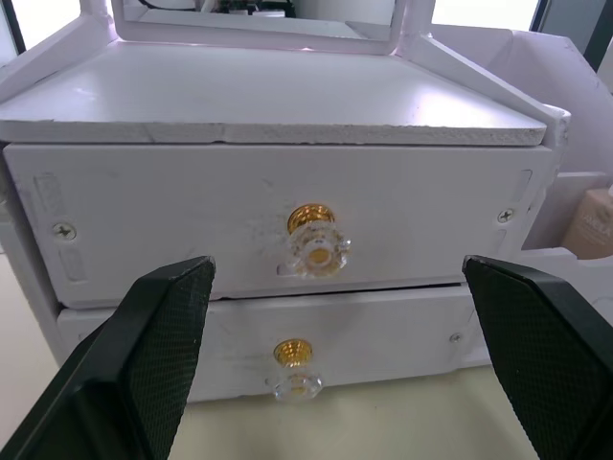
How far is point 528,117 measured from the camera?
117 mm

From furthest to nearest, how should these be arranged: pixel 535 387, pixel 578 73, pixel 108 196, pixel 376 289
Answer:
pixel 578 73, pixel 376 289, pixel 108 196, pixel 535 387

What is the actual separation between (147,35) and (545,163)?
187mm

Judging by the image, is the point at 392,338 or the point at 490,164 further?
the point at 392,338

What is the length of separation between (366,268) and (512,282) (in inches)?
1.97

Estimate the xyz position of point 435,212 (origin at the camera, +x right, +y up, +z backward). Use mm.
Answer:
(39, 5, -115)

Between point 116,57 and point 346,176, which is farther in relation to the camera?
point 116,57

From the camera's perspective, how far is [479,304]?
9.5cm

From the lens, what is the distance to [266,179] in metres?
0.099

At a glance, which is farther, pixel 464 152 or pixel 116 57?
pixel 116 57

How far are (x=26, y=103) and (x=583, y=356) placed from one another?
13.0cm

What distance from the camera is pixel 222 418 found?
5.94 inches

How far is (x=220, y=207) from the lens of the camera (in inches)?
3.99

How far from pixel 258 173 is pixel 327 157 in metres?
0.018

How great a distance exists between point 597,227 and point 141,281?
20.5 cm

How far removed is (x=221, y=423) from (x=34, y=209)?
10.5 centimetres

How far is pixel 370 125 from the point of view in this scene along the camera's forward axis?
0.096m

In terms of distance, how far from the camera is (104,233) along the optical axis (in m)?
0.100

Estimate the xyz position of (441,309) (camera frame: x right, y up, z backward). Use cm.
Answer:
(5.1, -3.1, -14.4)

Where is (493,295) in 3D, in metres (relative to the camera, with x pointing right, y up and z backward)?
(0.043, -0.016, -0.088)

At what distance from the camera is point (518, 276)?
8.0 cm

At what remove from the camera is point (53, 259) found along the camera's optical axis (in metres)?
0.102

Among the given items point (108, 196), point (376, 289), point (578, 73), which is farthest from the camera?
point (578, 73)
